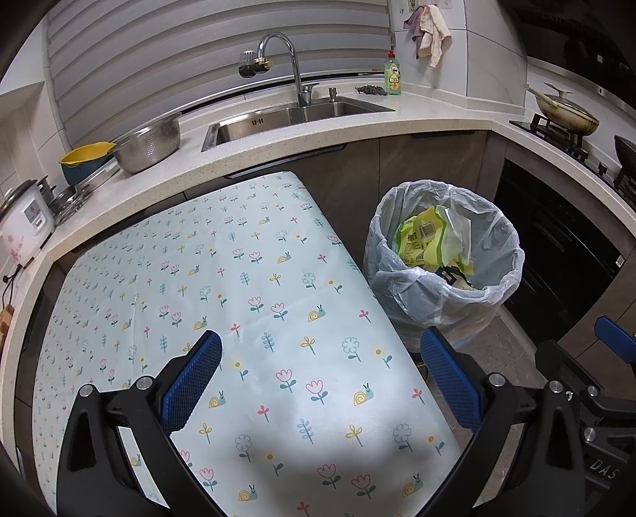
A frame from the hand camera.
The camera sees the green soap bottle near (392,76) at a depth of 82.4 centimetres.
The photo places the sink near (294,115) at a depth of 87.4 centimetres.
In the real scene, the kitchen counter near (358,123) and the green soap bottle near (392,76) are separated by 60.6 centimetres, point to point.
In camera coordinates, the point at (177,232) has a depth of 40.5 centimetres.
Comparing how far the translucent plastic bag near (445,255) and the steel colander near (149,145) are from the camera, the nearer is the translucent plastic bag.
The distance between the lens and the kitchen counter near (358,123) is 52.6 centimetres.
